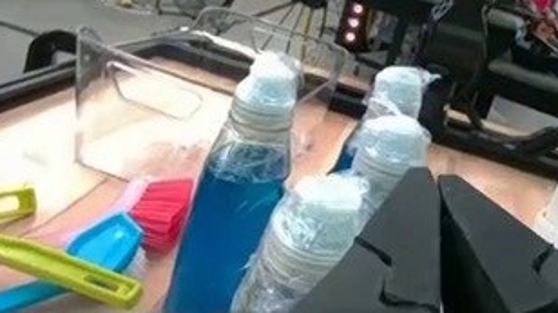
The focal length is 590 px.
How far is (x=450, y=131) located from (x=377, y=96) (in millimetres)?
504

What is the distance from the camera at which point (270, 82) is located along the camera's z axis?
0.289 meters

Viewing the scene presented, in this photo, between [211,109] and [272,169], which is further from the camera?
[211,109]

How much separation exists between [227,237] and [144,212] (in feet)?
0.470

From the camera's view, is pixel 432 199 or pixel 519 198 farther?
pixel 519 198

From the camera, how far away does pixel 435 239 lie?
0.077m

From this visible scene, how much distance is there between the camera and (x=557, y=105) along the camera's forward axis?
34.11 inches

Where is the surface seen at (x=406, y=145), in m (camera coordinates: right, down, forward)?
(0.057, -0.005, 0.257)

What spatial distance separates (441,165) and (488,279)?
63.3 centimetres

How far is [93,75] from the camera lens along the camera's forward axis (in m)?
0.488

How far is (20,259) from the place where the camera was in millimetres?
356

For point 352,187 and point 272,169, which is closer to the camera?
point 352,187

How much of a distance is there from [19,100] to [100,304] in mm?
285

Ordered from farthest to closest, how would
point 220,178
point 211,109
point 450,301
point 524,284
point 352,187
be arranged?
point 211,109 → point 220,178 → point 352,187 → point 450,301 → point 524,284

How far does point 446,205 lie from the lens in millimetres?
88

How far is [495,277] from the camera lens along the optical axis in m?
0.067

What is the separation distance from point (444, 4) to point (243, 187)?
47.9 cm

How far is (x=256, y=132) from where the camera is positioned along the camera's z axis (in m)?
0.295

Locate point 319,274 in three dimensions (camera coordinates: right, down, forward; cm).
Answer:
(1.4, 3.6, 18.8)

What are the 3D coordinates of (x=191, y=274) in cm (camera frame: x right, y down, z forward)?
(-4.2, 5.9, 31.8)

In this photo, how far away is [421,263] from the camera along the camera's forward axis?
70 millimetres

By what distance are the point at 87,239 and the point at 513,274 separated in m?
0.350

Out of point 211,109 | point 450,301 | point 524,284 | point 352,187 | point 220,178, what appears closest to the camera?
point 524,284
